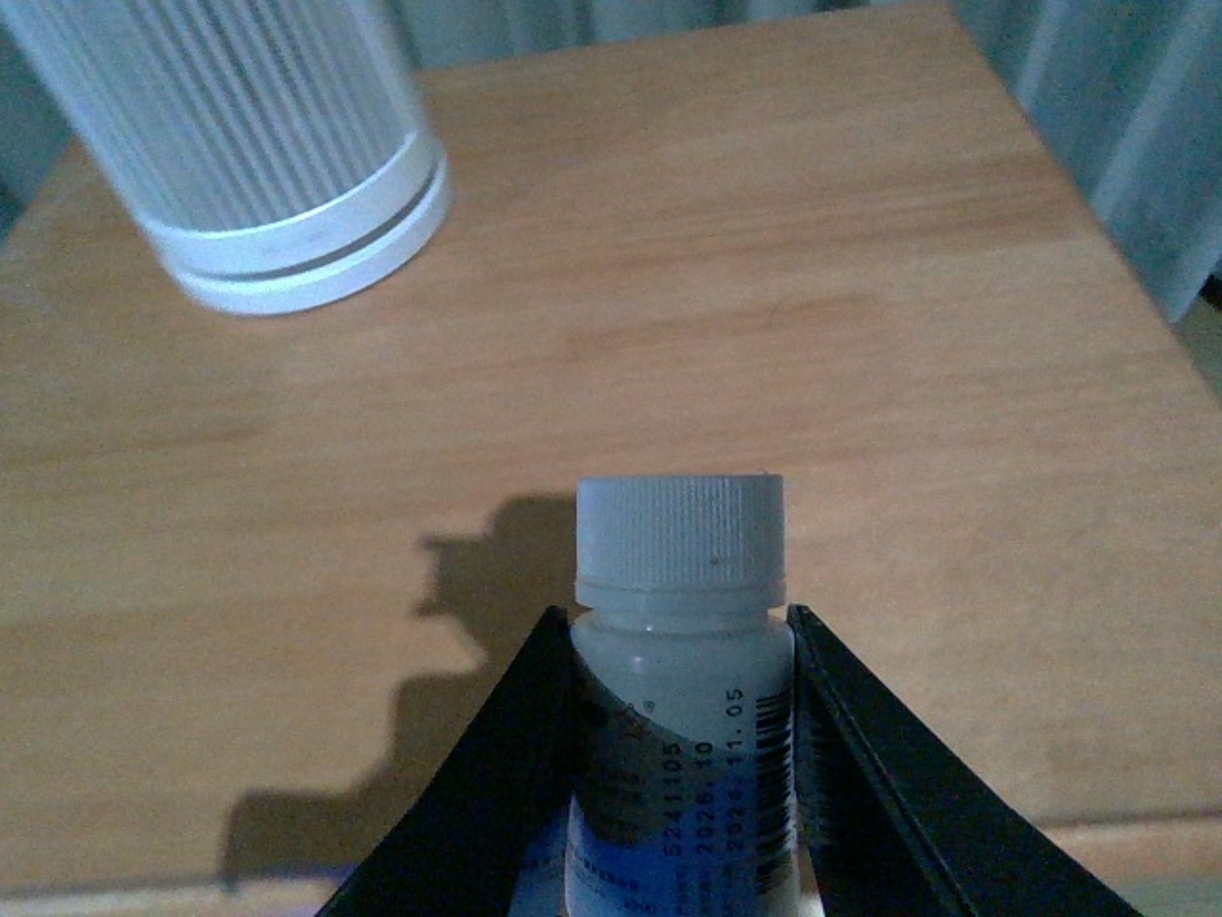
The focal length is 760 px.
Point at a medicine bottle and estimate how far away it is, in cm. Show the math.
Location: (680, 820)
Edge pixels: (581, 696), (791, 696)
Apparent size = 791 - 581 = 210 px
Physical size: about 2.4 cm
Distance = focal length * physical size / apparent size = 760 * 2.4 / 210 = 8.7 cm
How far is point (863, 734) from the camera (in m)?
0.074
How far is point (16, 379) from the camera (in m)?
0.297
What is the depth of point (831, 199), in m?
0.306
